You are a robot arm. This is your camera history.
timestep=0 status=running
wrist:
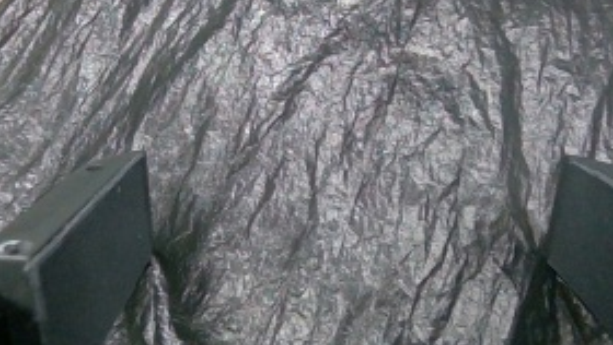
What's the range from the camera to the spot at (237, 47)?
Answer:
Its depth is about 125 millimetres.
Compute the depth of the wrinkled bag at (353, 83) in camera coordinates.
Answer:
Depth: 120 millimetres.
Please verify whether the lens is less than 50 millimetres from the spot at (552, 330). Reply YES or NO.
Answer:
NO
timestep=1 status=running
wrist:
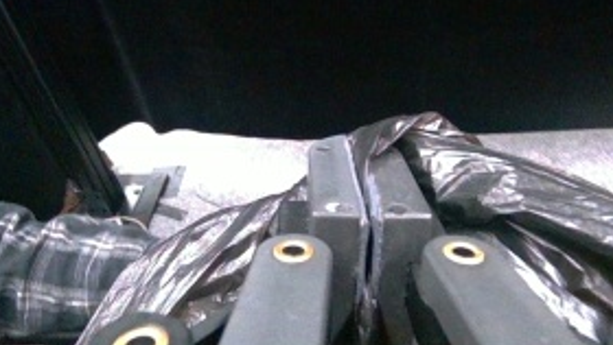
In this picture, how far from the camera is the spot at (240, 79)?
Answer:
Approximately 1230 millimetres.
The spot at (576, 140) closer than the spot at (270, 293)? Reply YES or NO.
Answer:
NO
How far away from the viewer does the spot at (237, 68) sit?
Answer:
1204 millimetres.
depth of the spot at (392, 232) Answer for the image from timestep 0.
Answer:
About 105 millimetres from the camera.
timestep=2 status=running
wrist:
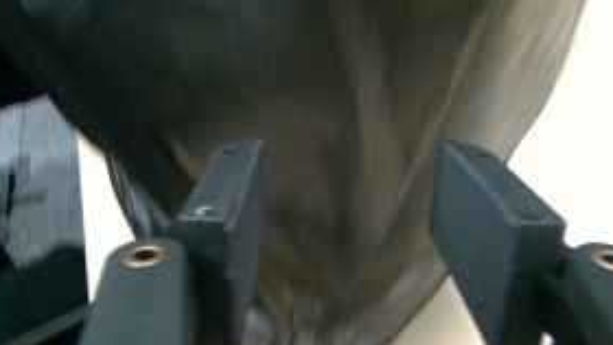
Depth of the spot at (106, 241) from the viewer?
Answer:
About 281 millimetres.
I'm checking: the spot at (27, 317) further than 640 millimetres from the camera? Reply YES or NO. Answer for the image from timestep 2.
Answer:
NO
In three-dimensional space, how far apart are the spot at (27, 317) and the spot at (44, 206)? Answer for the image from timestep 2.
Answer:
Somewhere around 1022 millimetres.
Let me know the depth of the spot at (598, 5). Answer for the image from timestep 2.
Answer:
I'd estimate 316 millimetres.
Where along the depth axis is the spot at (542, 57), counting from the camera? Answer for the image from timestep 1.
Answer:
Close to 1093 millimetres.
